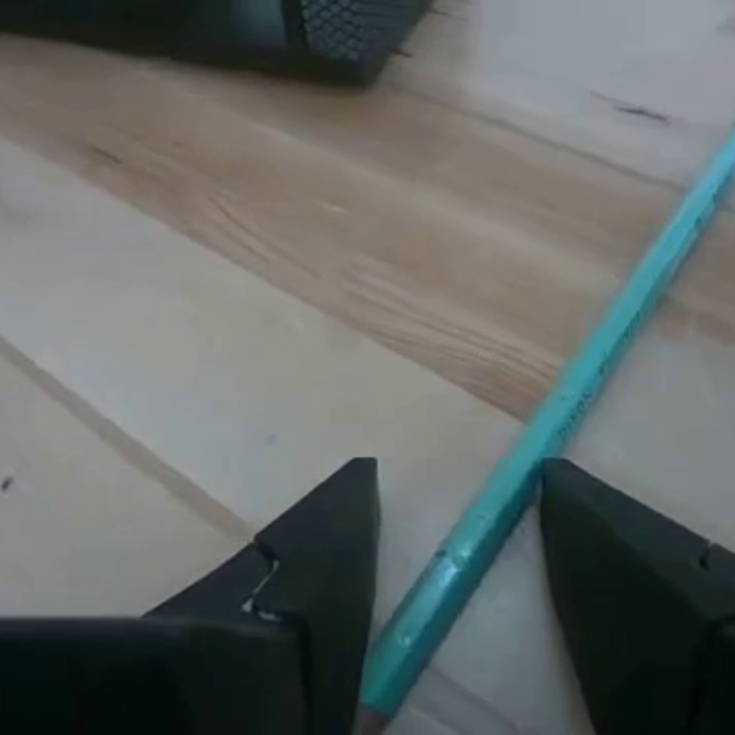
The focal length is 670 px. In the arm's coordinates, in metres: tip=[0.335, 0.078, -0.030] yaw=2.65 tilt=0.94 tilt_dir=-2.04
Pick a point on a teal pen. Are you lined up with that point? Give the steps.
Teal pen: at (450, 578)
Where the gripper would land if it went straight down: (461, 484)
Gap right in the image: about -0.003 m
Gap up in the image: about -0.018 m
Image right, in the arm's axes = (cos(yaw), sin(yaw)) = (cos(2.65), sin(2.65)) = (-0.882, 0.472)
Image up, in the arm's axes = (-sin(yaw), cos(yaw)) = (-0.472, -0.882)
Move = gap right * image right + gap up * image up = -0.003 * (-0.882, 0.472) + (-0.018) * (-0.472, -0.882) = (0.011, 0.014) m
New position = tip + move = (0.335, 0.078) + (0.011, 0.014) = (0.346, 0.092) m
Distance to move = sqrt(0.011^2 + 0.014^2) = 0.018 m
Lined up (within 0.02 m)? 0.018 < 0.02, so yes
